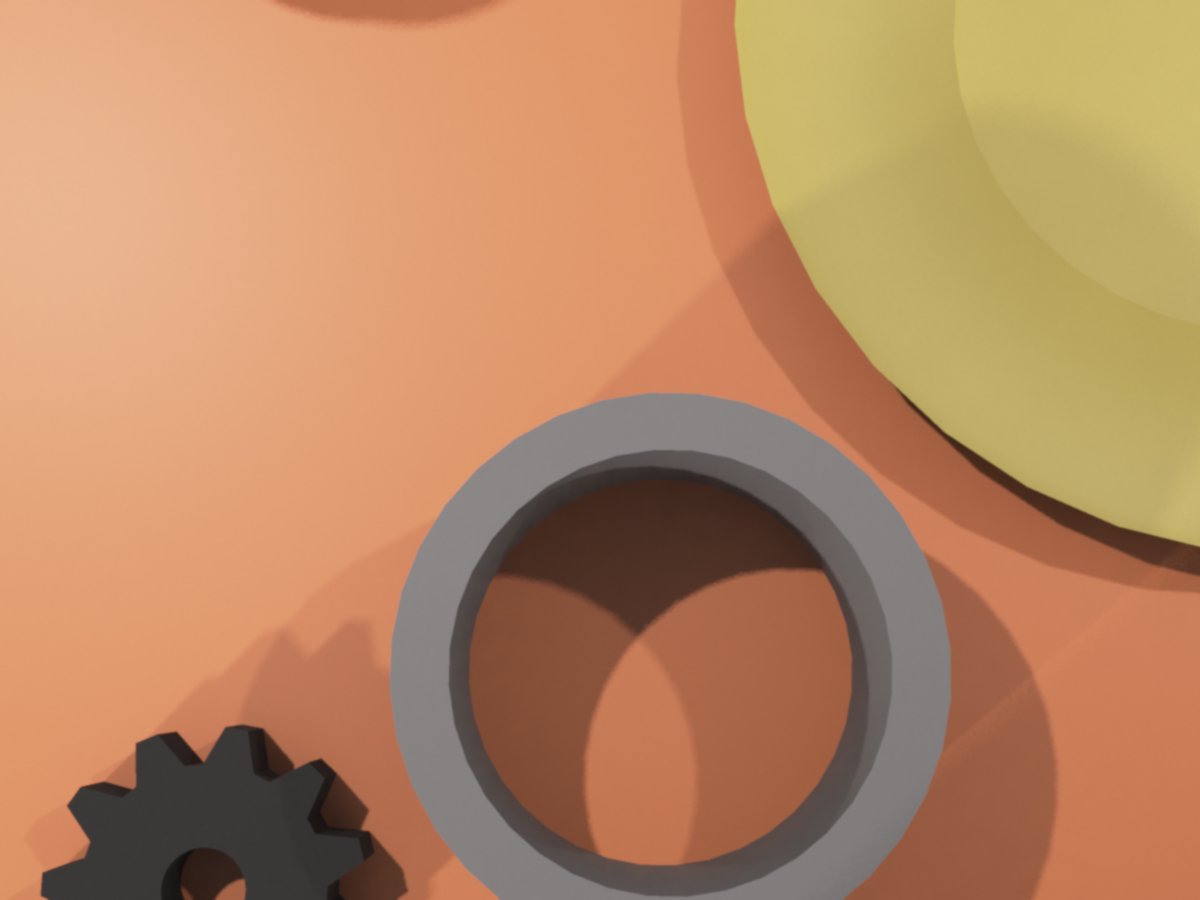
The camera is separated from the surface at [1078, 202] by 14.0 inches.
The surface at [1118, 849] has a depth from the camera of 13.5 inches.
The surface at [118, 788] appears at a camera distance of 13.4 inches.
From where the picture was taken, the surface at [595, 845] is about 13.5 inches away.
